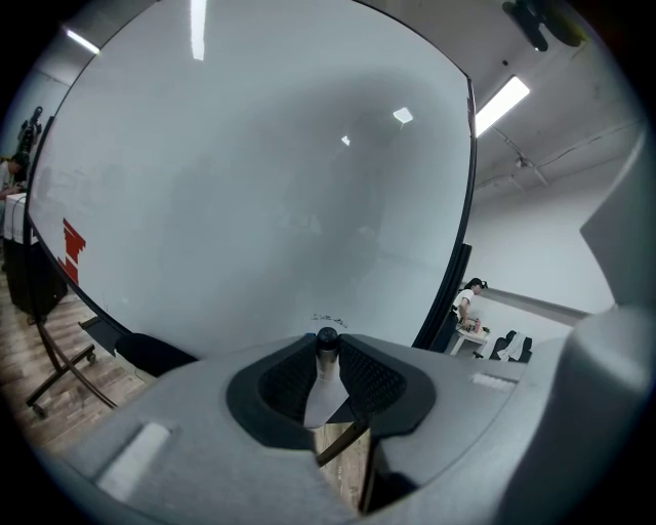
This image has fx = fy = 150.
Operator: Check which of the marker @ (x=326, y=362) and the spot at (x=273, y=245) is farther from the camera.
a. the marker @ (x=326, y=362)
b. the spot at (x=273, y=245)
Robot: b
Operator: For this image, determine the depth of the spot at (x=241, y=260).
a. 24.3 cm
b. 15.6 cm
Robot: b
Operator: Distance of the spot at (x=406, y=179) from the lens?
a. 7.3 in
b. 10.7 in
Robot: a
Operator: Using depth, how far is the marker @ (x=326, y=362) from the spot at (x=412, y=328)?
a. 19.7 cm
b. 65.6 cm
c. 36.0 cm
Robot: a
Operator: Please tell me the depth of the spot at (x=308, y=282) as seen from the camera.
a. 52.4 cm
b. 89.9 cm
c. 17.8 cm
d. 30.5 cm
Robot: c
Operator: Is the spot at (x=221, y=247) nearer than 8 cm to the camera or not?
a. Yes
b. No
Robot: b
